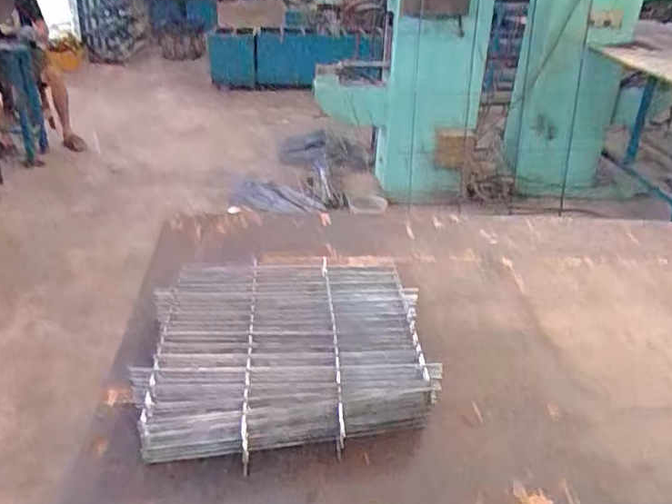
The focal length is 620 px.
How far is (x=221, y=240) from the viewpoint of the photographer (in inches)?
46.76

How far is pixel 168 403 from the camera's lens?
2.415 feet

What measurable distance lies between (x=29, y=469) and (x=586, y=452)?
5.280 feet

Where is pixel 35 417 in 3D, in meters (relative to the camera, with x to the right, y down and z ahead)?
(-0.937, 0.517, 1.901)

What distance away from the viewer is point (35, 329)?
226.0 centimetres

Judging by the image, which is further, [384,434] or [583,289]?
[583,289]

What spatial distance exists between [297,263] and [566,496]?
0.576 m

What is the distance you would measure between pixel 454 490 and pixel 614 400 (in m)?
0.298

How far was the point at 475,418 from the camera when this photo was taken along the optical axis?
0.818 m

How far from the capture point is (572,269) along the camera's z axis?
1185 millimetres

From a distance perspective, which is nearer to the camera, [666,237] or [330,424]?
[330,424]

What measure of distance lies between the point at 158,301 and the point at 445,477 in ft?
1.579

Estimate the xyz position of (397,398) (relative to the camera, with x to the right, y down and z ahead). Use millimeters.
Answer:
(78, 184, 777)

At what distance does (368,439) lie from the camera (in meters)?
0.765

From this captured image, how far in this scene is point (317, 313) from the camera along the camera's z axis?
2.998 feet

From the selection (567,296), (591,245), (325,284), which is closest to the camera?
(325,284)

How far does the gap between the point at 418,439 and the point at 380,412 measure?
0.058 m

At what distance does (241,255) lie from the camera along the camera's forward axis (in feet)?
3.500

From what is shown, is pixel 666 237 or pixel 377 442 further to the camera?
pixel 666 237

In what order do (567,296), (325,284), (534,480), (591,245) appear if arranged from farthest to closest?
(591,245) > (567,296) > (325,284) > (534,480)

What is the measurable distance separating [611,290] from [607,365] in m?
0.221

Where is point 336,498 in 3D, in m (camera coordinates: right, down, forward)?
(0.000, 0.278, 0.693)

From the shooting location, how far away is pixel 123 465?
2.295 feet
